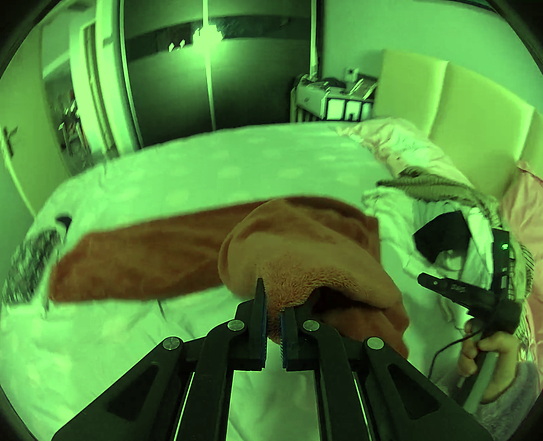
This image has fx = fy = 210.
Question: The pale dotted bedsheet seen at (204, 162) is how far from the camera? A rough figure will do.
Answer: Estimated at 26 in.

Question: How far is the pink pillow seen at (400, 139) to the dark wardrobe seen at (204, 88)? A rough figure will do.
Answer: I'd say 60 in.

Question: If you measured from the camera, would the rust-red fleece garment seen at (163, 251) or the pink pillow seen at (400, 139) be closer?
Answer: The rust-red fleece garment.

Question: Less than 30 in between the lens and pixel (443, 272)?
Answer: Yep

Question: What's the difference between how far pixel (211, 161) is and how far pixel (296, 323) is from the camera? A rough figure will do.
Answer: That's about 24 in.

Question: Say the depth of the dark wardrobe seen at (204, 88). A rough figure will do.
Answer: It's 54 in away.

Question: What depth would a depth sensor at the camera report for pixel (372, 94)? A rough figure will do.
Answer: Close to 41 in.

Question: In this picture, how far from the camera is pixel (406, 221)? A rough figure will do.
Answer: It's roughly 16 in from the lens.

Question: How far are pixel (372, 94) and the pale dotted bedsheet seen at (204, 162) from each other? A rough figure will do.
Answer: Somewhere around 46 in.

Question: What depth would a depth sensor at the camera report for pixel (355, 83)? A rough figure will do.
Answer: About 47 in from the camera.

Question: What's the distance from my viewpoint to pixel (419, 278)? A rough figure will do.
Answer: That's 10 in.

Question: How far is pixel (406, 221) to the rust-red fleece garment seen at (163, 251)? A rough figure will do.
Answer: ~21 in

